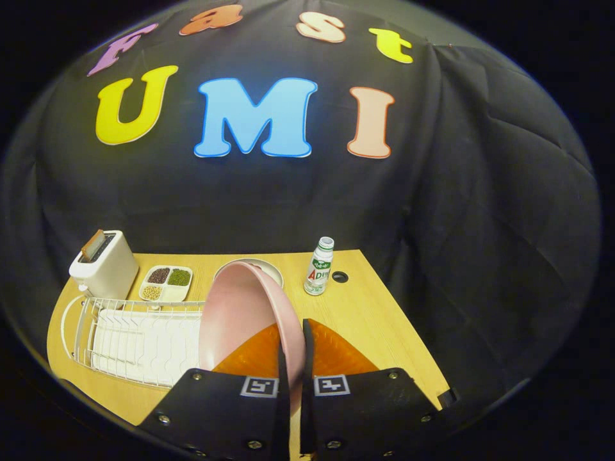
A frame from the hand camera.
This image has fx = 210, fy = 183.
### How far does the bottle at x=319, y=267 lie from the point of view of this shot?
50.8 centimetres, roughly.

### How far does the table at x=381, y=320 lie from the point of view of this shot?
50.0 centimetres, roughly.

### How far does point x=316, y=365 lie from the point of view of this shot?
7.7 centimetres, roughly.

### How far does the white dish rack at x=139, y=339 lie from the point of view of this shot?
30.5 centimetres, roughly.

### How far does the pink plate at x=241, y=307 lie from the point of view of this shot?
20.7 centimetres, roughly.

